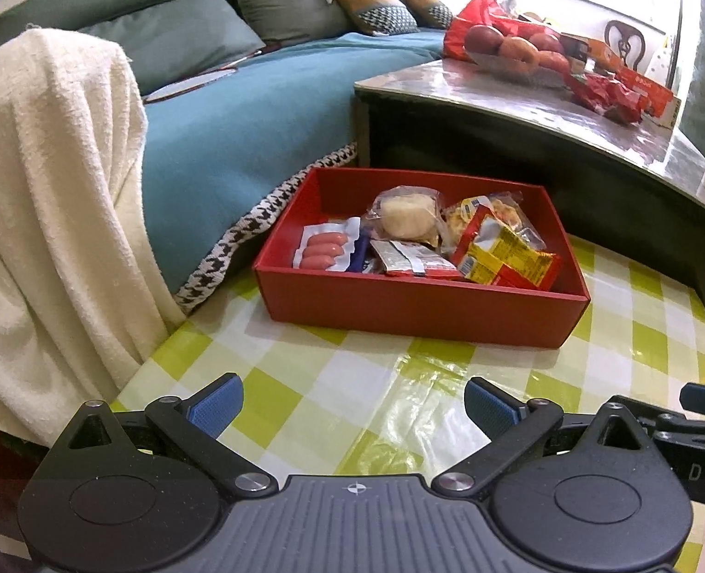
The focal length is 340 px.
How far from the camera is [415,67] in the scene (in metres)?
0.54

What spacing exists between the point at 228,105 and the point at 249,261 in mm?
189

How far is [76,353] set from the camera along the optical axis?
0.777 ft

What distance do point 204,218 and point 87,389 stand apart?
8.17 inches

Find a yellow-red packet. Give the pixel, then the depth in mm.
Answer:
[504,256], 282 mm

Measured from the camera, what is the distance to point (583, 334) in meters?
0.28

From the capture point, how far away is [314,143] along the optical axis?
391 millimetres

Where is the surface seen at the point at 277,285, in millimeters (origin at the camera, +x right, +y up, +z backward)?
(-63, 1, -286)

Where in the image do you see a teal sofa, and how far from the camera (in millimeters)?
(247,123), 324 millimeters

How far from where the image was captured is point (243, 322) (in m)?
0.33

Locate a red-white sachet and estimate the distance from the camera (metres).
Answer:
(413,261), 0.275 metres

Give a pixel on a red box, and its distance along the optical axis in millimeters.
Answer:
(416, 306), 274 millimeters

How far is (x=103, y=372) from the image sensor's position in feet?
0.85

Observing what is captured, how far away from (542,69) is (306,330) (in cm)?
58.8

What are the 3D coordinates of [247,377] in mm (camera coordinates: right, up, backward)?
(-92, -79, -285)

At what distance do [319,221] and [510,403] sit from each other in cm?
36.0

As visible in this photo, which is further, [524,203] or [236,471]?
[524,203]

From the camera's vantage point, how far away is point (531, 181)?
1.240 feet

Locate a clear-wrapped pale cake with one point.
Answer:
[408, 215]

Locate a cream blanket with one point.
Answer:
(57, 219)

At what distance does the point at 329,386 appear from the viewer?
275 mm

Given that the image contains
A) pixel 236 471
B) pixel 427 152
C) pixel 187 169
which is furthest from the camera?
pixel 427 152

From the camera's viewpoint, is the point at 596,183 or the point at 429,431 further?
the point at 596,183
